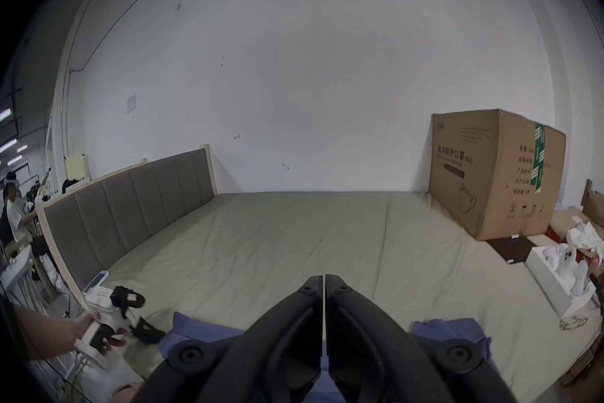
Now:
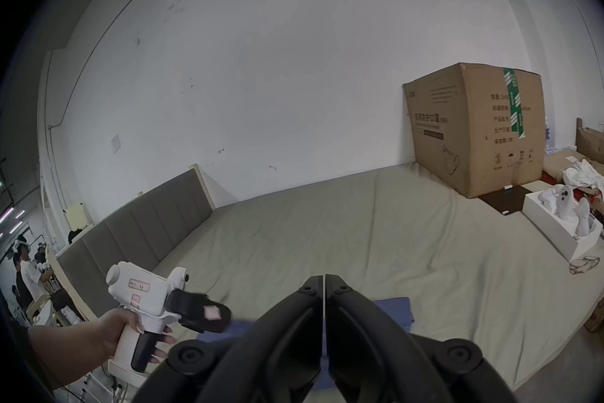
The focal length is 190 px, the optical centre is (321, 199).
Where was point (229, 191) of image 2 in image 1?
[234, 180]
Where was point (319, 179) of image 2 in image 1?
[329, 189]
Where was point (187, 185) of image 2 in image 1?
[194, 163]
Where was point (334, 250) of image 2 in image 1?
[342, 269]
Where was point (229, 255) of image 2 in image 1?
[227, 248]
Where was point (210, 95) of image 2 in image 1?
[239, 78]
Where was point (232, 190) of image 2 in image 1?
[238, 179]
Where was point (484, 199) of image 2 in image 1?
[491, 243]
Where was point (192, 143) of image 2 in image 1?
[208, 122]
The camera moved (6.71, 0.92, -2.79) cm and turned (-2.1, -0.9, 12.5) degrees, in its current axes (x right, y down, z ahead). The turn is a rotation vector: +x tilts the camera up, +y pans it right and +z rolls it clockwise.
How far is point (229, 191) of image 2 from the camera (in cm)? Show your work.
In image 1: (234, 180)
Lens distortion: too large to triangulate
Depth ≈ 131.9 cm
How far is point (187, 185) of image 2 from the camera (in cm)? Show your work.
In image 1: (194, 163)
Lens distortion: too large to triangulate
Depth ≈ 110.0 cm
